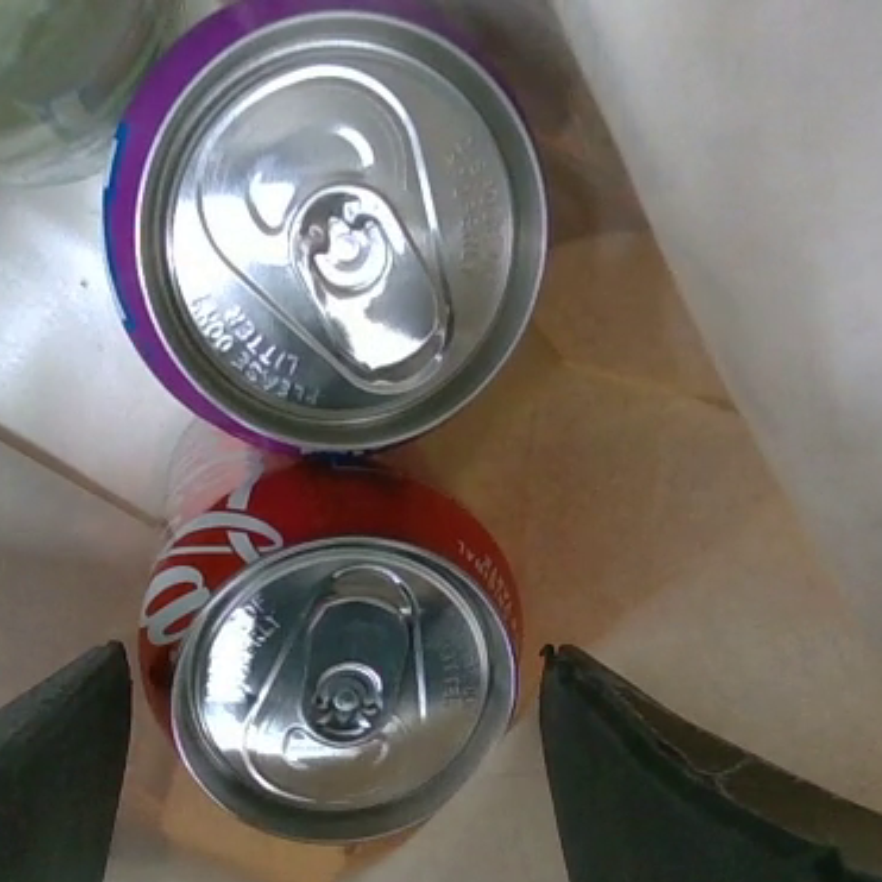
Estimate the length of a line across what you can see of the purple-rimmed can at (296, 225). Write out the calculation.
Physical span: about 5.8 cm
Edges: (105, 225), (545, 225)
Apparent span = 545 - 105 = 440 px
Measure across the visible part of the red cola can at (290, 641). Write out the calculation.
Physical span: about 6.0 cm
Edges: (143, 611), (516, 687)
Apparent span = sqrt((516 - 143)^2 + (687 - 611)^2) = 381 px
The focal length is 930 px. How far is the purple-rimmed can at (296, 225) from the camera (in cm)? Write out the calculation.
Distance from the camera = focal length * physical span / apparent span = 930 * 5.8 / 440 = 12.3 cm
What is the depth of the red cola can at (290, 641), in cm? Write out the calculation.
Distance from the camera = focal length * physical span / apparent span = 930 * 6.0 / 381 = 14.6 cm
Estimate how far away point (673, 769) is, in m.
0.096
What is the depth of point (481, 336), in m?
0.127
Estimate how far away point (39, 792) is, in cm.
10.4
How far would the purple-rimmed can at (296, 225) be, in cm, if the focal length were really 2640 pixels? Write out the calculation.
Distance from the camera = focal length * physical span / apparent span = 2640 * 5.8 / 440 = 34.8 cm
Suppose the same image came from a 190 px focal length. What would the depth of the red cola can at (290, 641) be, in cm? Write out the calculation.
Distance from the camera = focal length * physical span / apparent span = 190 * 6.0 / 381 = 3.0 cm
